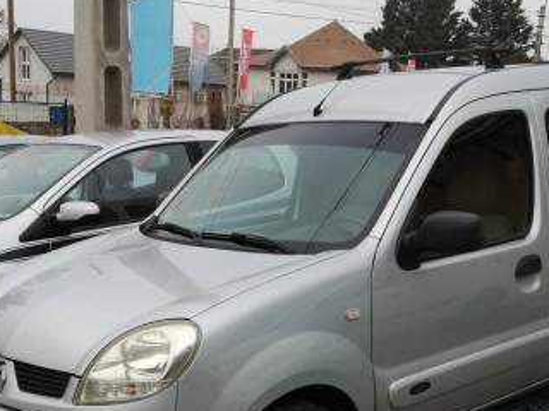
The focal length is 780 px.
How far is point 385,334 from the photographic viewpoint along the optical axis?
308 centimetres

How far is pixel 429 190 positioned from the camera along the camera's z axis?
3.32 m

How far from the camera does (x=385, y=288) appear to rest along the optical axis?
3.08 meters

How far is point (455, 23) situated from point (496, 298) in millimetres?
61286

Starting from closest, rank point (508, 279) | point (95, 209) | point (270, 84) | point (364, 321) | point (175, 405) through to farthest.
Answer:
point (175, 405) < point (364, 321) < point (508, 279) < point (95, 209) < point (270, 84)

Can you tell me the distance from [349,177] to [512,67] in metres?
1.15

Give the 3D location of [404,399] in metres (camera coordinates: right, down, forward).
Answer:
(0.54, 0.80, 3.16)

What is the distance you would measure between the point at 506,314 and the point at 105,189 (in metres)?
2.89

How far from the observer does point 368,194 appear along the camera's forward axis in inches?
130

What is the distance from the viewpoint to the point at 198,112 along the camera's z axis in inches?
921

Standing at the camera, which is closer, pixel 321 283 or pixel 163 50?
pixel 321 283

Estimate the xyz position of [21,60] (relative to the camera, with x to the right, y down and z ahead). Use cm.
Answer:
(-2017, -1145, 6359)

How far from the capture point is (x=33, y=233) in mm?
4881

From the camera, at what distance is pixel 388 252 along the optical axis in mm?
3098

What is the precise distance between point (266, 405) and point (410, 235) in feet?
3.06

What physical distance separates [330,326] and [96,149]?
3008mm

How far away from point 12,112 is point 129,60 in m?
11.1

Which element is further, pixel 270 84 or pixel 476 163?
pixel 270 84

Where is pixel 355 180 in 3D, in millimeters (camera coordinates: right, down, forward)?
(351, -104, 3382)

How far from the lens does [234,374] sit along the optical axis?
2634 millimetres

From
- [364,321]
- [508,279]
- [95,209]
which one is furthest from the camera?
[95,209]

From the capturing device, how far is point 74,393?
8.66 feet

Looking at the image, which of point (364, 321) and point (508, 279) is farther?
point (508, 279)
